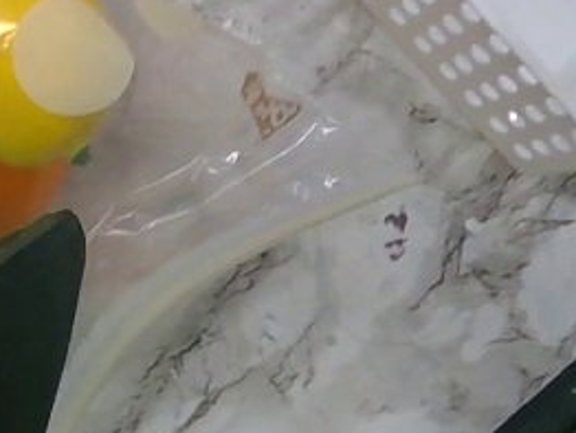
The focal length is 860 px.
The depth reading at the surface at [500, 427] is 35.5 cm.
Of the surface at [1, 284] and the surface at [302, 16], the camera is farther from the surface at [302, 16].
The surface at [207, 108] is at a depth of 33.4 cm.
